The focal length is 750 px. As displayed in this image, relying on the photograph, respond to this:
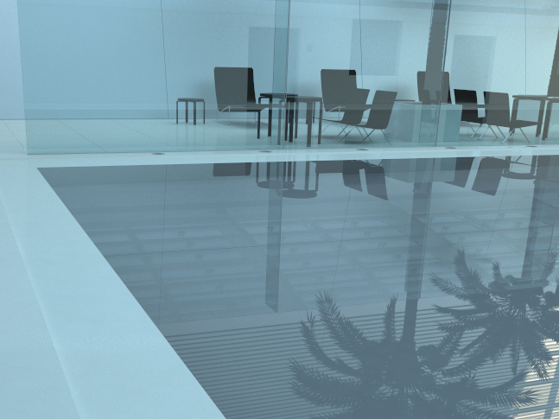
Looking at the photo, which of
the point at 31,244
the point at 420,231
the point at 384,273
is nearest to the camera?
the point at 384,273

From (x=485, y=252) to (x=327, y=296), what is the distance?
6.18ft

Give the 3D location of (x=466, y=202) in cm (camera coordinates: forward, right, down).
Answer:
(832, 202, -6)

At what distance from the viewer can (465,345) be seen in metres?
4.02

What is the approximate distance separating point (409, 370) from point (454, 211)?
172 inches

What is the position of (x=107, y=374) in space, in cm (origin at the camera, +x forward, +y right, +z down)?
(339, -80, 76)

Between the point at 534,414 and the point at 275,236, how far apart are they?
345 cm

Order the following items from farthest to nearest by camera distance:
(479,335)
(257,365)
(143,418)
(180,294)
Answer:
(180,294), (479,335), (257,365), (143,418)

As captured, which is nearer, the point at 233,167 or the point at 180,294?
the point at 180,294

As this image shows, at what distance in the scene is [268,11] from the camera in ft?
38.5

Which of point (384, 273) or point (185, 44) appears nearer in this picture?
point (384, 273)

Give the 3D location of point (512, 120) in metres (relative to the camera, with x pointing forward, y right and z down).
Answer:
(13.87, 4.11, -1.53)

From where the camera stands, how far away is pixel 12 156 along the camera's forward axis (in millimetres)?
10432

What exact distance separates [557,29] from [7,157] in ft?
31.2

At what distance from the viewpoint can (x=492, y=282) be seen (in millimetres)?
5237

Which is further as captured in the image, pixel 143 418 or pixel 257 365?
pixel 257 365

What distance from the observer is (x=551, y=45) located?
1387 cm

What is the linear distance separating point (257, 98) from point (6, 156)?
12.6 feet

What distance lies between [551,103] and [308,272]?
1023 centimetres

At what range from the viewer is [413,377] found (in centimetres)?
355

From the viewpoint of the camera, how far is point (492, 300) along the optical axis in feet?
15.9

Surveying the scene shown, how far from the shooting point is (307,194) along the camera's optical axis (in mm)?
8470

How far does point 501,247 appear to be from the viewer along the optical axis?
6293mm
